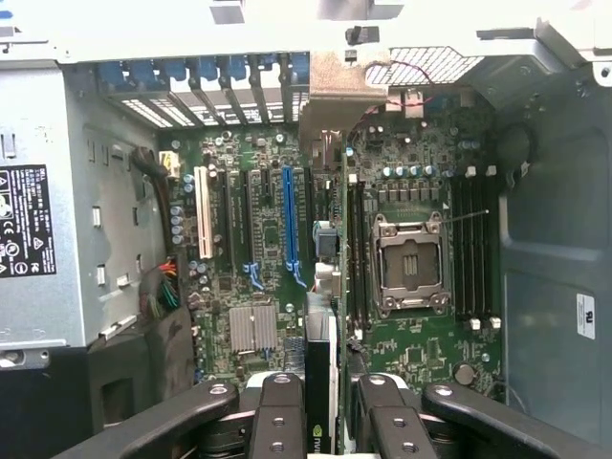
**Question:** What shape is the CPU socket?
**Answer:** Roughly square

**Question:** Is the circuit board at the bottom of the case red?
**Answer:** No, the circuit board is green.

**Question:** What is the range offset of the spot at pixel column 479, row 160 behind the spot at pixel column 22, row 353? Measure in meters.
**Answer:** About 0.147 metres

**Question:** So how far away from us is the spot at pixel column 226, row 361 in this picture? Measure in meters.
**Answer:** About 0.370 metres

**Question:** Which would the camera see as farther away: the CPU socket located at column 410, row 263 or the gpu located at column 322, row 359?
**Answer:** The CPU socket

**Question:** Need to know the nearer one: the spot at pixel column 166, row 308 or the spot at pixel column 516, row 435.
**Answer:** The spot at pixel column 516, row 435

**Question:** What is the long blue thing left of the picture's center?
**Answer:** It is an expansion slot on the motherboard.

